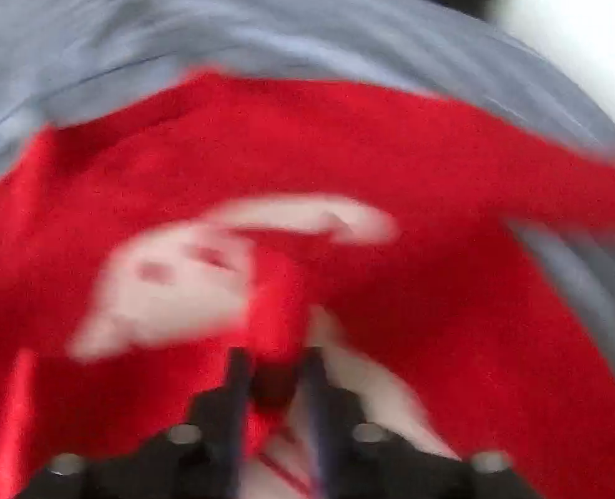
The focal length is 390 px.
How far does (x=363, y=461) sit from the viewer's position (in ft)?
0.24

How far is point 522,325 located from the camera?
18.1 cm

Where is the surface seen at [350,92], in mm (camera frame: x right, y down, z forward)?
(34, -118, 270)

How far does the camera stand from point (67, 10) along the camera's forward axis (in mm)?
382

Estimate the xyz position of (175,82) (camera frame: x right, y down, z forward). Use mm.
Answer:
(-100, -130, 263)

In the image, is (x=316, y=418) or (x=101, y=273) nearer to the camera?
(x=316, y=418)

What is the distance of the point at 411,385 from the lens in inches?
6.11

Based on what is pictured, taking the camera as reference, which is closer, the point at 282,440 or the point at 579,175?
the point at 282,440

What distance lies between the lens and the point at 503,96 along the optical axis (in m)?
0.32

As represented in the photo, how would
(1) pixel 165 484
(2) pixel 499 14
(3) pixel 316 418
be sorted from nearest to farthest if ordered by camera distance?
(1) pixel 165 484
(3) pixel 316 418
(2) pixel 499 14

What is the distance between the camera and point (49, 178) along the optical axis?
192 mm

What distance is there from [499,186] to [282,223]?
14.8 centimetres

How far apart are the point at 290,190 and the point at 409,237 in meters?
0.07

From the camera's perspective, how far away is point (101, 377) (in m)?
0.14

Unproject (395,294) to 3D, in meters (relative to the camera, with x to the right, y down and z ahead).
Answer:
(0.042, 0.021, 0.180)

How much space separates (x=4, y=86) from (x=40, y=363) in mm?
309

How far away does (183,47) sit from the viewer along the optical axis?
0.30 metres

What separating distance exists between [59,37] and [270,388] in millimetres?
451

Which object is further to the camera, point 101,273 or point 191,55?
point 191,55

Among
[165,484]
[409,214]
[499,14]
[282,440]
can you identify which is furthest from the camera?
[499,14]

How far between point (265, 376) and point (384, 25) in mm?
393

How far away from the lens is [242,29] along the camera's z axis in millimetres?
332

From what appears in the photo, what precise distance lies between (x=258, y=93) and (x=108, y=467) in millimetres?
247
